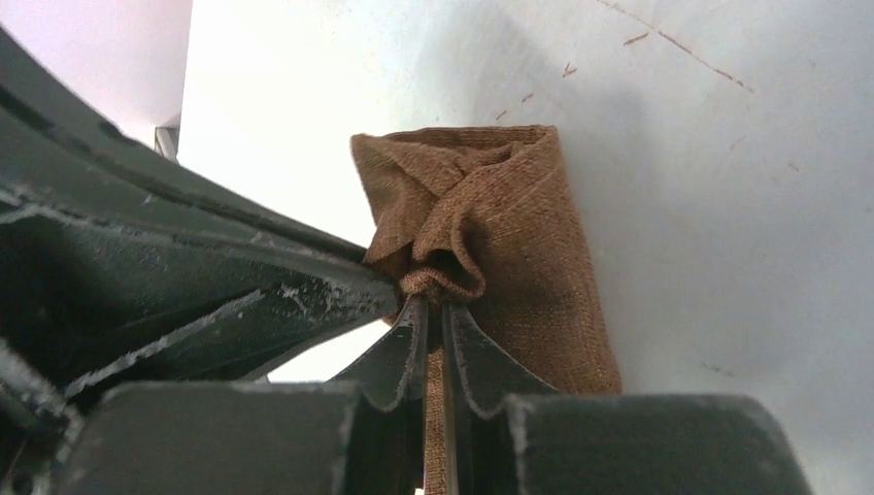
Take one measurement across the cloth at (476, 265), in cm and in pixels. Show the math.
Physical size: about 5.6 cm
Edge pixels: (388, 275), (588, 253)
Size in the image = sqrt((588 - 388)^2 + (275 - 253)^2) = 201 px
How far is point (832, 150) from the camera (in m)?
0.09
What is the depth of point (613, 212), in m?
0.12
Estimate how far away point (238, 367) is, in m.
0.12
